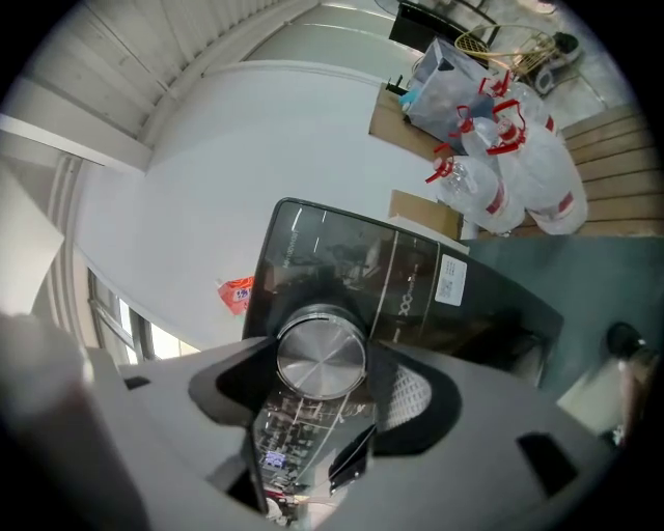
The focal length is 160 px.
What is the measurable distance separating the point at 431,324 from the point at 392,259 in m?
0.066

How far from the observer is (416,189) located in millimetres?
855

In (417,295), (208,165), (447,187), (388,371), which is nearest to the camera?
(388,371)

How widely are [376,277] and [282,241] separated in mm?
75

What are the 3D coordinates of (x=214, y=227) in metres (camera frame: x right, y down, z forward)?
(-0.659, -0.220, 0.809)

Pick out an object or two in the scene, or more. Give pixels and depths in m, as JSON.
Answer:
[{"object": "round silver dial", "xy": [323, 356], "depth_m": 0.087}]

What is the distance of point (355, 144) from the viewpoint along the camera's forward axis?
818mm

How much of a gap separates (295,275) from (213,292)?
1.000 metres

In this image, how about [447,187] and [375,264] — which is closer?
[375,264]

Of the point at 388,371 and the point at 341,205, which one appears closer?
the point at 388,371

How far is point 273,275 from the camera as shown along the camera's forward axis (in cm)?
12.0

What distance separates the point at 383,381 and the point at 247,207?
962 mm

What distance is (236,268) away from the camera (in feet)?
2.747

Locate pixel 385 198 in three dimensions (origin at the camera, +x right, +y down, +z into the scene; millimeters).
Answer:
(355, -390, 852)

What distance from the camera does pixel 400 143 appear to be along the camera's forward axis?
2.648ft

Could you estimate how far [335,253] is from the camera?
4.48 inches

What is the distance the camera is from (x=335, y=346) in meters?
0.087

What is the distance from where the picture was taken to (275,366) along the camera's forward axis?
0.287 feet
